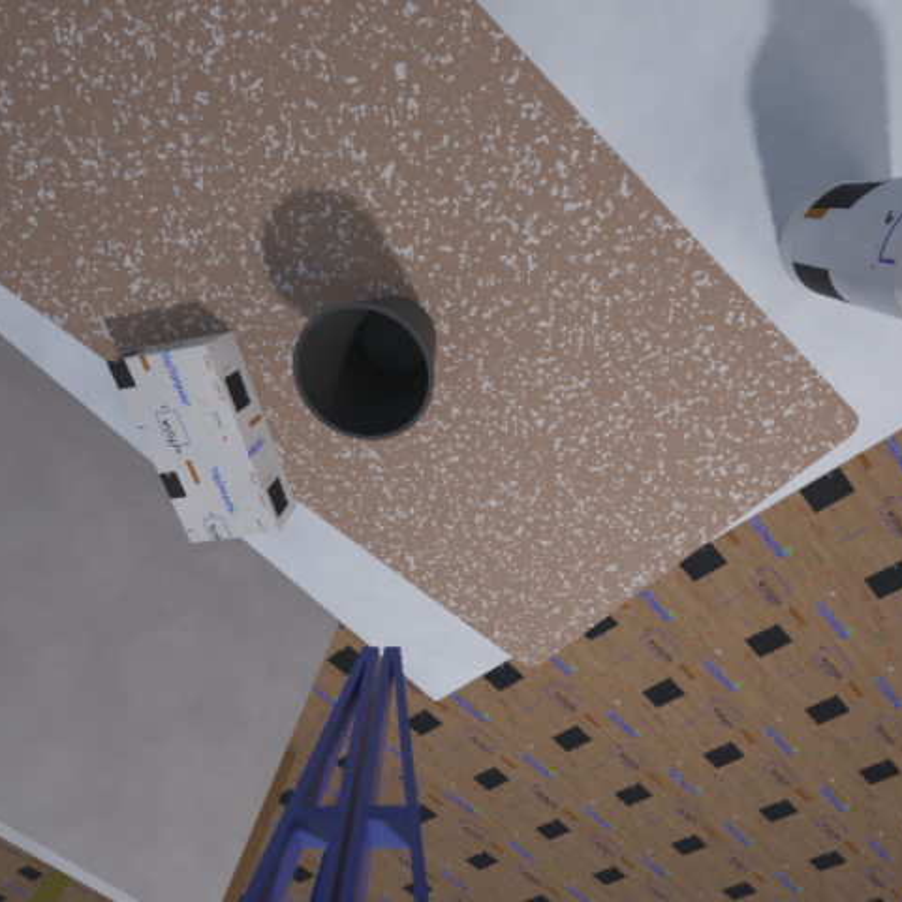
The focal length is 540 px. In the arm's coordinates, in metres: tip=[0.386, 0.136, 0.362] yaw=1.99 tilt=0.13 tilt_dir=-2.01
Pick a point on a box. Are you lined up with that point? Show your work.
Box: pixel (207, 436)
Spot straight below the gripper: (480, 324)
Error right in the image ≈ -0.184 m
Error up in the image ≈ -0.071 m
Image right, in the arm's axes = (cos(yaw), sin(yaw)) = (cos(1.99), sin(1.99)) = (-0.407, 0.913)
Image up, in the arm's axes = (-sin(yaw), cos(yaw)) = (-0.913, -0.407)
Move = error right × image right + error up × image up = -0.184 × (-0.407, 0.913) + (-0.071) × (-0.913, -0.407) = (0.140, -0.139) m
Goal = tip + move = (0.386, 0.136) + (0.140, -0.139) = (0.526, -0.003) m
Distance to move = √(0.140² + (-0.139)²) = 0.197 m
Lined up (within 0.02 m)? 0.197 ≥ 0.02, so no
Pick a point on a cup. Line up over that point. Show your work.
Cup: pixel (367, 367)
Spot straight below the gripper: (480, 324)
Error right in the image ≈ -0.075 m
Error up in the image ≈ -0.027 m
Image right, in the arm's axes = (cos(yaw), sin(yaw)) = (cos(1.99), sin(1.99)) = (-0.407, 0.913)
Image up, in the arm's axes = (-sin(yaw), cos(yaw)) = (-0.913, -0.407)
Move = error right × image right + error up × image up = -0.075 × (-0.407, 0.913) + (-0.027) × (-0.913, -0.407) = (0.055, -0.057) m
Goal = tip + move = (0.386, 0.136) + (0.055, -0.057) = (0.441, 0.079) m
Distance to move = √(0.055² + (-0.057)²) = 0.079 m
Lined up already (within 0.02 m)? 0.079 ≥ 0.02, so no
